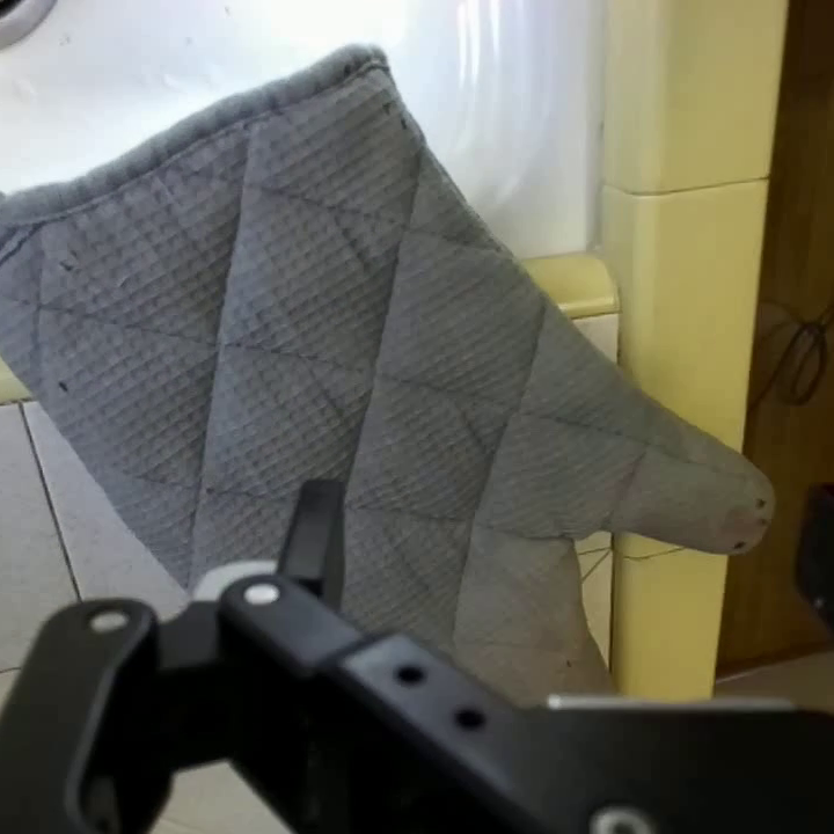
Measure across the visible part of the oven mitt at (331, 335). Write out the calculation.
Physical size: about 14.7 cm
Edge pixels: (126, 522), (470, 210)
Size in pixels = sqrt((470 - 126)^2 + (522 - 210)^2) = 464 px
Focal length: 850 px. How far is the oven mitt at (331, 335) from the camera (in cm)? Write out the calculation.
Depth = focal length * physical size / size in pixels = 850 * 14.7 / 464 = 26.9 cm
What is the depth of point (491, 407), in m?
0.279
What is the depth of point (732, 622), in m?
1.585
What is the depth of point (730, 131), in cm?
28.7
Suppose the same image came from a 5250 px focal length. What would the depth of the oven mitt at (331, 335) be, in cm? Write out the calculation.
Depth = focal length * physical size / size in pixels = 5250 * 14.7 / 464 = 166.3 cm
